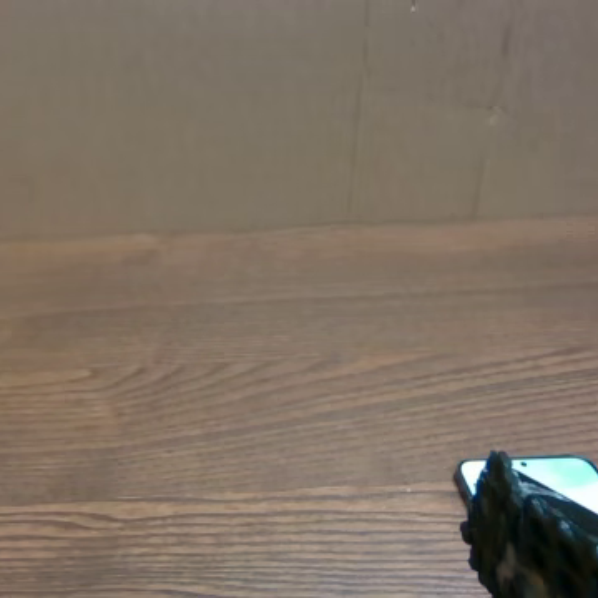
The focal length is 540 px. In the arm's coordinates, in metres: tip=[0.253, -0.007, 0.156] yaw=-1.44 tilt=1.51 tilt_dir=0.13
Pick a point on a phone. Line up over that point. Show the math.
Phone: at (565, 472)
Going straight down, the gripper lands: below the picture
Offset right in the picture ~ 0.183 m
Offset up in the picture ~ 0.142 m
Picture right, in the arm's axes = (cos(yaw), sin(yaw)) = (cos(-1.44), sin(-1.44)) = (0.130, -0.991)
Picture up, in the arm's axes = (-sin(yaw), cos(yaw)) = (0.991, 0.130)
Move = offset right * picture right + offset up * picture up = 0.183 * (0.130, -0.991) + 0.142 * (0.991, 0.130) = (0.165, -0.163) m
Target = tip + move = (0.253, -0.007) + (0.165, -0.163) = (0.418, -0.170) m
Length of the move = sqrt(0.165**2 + (-0.163)**2) = 0.232 m
Already lined up (within 0.02 m)? 0.232 >= 0.02, so no
